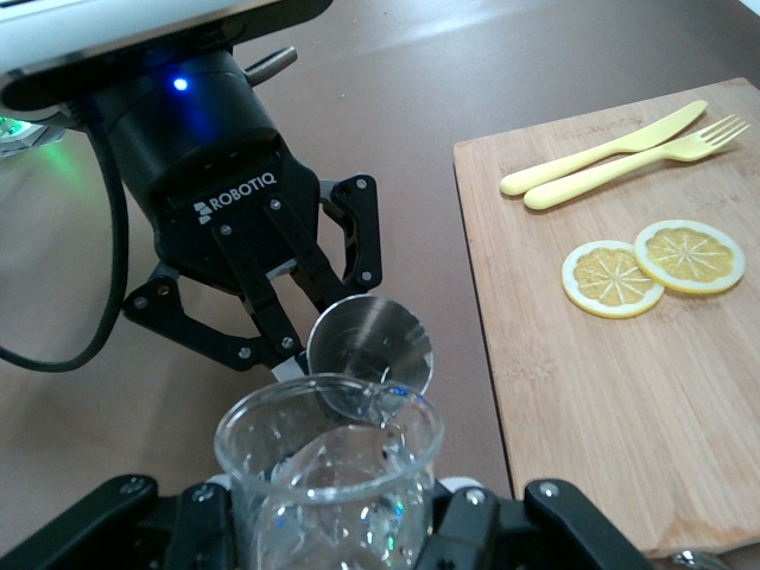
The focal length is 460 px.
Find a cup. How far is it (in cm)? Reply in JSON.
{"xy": [325, 456], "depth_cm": 14.2}
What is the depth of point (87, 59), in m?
0.14
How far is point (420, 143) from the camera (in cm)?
46.4
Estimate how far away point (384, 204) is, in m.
0.42
